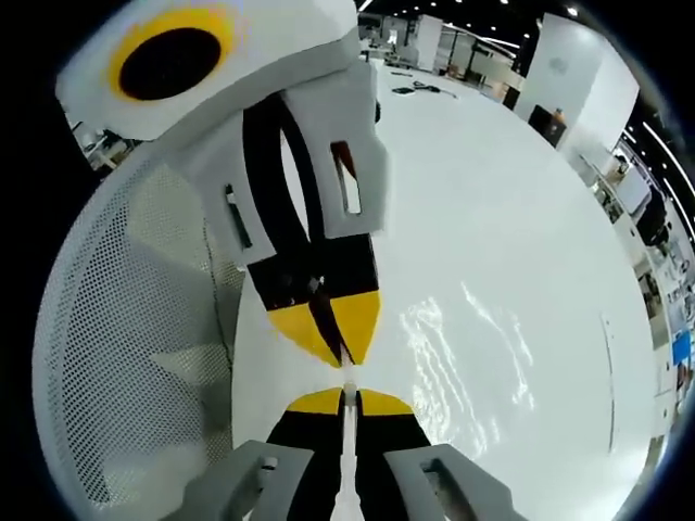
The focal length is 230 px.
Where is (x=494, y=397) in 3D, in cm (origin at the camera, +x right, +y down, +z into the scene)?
(14.5, 11.9, 17.0)

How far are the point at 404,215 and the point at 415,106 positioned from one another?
0.494m

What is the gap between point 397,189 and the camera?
29.6 cm

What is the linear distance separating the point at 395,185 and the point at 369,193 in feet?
0.847

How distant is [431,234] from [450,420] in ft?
0.673

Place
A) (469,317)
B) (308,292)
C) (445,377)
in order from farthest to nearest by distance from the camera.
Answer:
(469,317) → (445,377) → (308,292)

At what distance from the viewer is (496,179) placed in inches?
13.74

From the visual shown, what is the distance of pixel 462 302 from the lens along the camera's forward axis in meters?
0.219

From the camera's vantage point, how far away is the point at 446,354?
0.192 meters

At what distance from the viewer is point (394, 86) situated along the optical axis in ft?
2.053

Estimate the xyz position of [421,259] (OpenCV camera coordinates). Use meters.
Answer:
(0.080, -0.020, 0.241)

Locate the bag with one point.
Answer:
[348,375]

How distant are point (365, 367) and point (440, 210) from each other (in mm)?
224

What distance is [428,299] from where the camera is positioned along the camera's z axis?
21.8cm

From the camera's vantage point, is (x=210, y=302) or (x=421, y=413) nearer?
(x=421, y=413)

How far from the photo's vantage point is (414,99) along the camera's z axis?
1.813 feet

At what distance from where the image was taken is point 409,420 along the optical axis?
0.075 m

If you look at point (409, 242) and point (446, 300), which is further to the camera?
point (409, 242)
